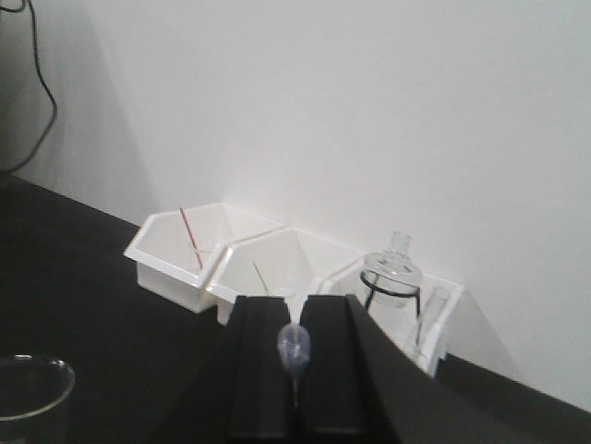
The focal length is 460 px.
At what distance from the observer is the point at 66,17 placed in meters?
1.037

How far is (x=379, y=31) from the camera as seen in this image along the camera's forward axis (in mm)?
724

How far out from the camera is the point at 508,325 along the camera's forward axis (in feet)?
2.249

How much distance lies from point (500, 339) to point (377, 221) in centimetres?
25.6

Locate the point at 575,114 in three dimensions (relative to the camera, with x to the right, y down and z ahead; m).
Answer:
(0.377, -0.126, 0.619)

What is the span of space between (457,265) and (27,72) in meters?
1.083

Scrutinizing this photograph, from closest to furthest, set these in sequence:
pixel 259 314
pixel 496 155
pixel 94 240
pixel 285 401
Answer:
1. pixel 285 401
2. pixel 259 314
3. pixel 496 155
4. pixel 94 240

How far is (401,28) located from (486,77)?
0.150 m

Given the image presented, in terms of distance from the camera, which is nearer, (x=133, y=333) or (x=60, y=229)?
(x=133, y=333)

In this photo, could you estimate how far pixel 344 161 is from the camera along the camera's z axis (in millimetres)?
778

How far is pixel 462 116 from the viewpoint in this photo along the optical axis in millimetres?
685

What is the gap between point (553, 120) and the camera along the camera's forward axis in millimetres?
632

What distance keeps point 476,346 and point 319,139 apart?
1.369 feet

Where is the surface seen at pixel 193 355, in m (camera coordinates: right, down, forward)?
(-0.131, 0.190, 0.586)

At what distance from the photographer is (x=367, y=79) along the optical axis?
74.4 centimetres

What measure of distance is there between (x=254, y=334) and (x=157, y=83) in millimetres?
934

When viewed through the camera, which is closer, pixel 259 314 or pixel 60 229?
pixel 259 314

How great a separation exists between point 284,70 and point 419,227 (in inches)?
14.09

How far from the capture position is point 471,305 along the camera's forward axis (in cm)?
70.8

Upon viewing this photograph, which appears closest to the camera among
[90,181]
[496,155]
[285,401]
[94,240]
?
[285,401]

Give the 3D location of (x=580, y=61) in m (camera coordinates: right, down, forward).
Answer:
(0.377, -0.193, 0.609)

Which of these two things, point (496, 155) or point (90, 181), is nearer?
point (496, 155)

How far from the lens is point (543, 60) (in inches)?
24.75
